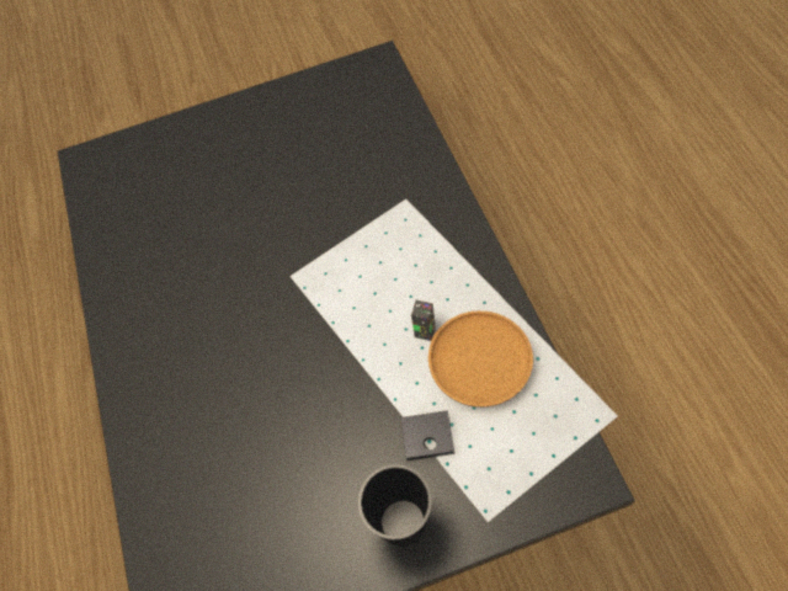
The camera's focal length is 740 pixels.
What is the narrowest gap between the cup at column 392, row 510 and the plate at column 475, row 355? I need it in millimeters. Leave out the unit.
134
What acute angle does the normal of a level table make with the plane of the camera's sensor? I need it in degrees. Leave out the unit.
61
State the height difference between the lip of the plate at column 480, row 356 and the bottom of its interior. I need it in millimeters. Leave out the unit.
16
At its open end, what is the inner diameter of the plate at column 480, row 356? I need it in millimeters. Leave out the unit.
131
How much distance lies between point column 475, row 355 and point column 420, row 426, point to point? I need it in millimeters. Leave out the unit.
128
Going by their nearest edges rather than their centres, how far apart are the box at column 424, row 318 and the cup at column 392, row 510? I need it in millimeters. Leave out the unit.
210
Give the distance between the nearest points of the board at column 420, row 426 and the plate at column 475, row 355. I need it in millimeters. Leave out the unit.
15
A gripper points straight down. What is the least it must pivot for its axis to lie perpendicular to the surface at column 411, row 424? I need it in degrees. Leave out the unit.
0
